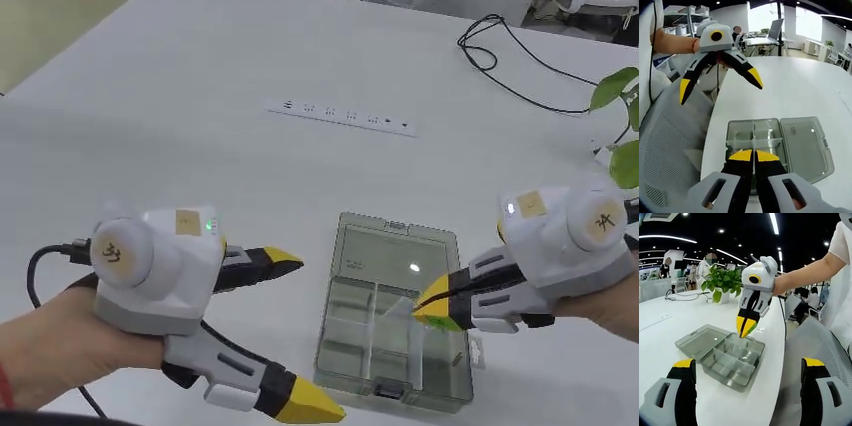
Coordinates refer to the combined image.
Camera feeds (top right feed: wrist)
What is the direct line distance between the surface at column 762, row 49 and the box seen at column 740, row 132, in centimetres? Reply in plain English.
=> The 3D distance between the surface at column 762, row 49 and the box seen at column 740, row 132 comes to 334.5 centimetres.
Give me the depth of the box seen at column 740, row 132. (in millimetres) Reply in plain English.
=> In this image, the depth of the box seen at column 740, row 132 is roughly 237 millimetres.
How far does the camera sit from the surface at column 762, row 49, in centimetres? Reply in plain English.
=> The z-distance from the camera to the surface at column 762, row 49 is 281.8 centimetres.
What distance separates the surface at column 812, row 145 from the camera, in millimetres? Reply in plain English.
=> From the viewpoint of this photo, the surface at column 812, row 145 is 161 millimetres away.
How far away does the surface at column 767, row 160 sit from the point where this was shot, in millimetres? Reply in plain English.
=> The surface at column 767, row 160 is at a depth of 80 millimetres.
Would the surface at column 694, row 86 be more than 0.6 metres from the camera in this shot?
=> no
